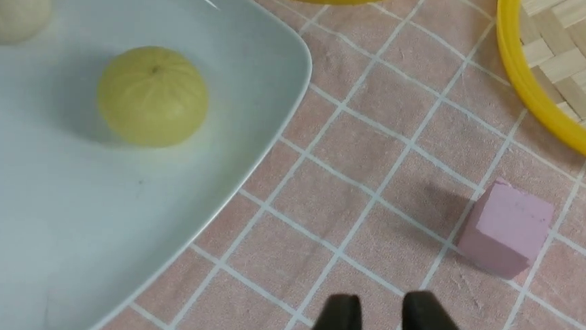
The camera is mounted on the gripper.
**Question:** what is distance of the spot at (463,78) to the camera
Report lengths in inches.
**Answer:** The spot at (463,78) is at a depth of 15.4 inches.

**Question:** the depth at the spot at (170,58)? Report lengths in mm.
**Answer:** The range from the camera to the spot at (170,58) is 332 millimeters.

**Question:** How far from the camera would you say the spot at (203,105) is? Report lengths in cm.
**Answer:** The camera is separated from the spot at (203,105) by 33.3 centimeters.

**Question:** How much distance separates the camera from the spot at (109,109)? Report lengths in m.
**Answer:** The spot at (109,109) has a depth from the camera of 0.319 meters.

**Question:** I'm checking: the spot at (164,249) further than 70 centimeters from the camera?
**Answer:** No

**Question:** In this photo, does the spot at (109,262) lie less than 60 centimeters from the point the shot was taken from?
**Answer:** Yes

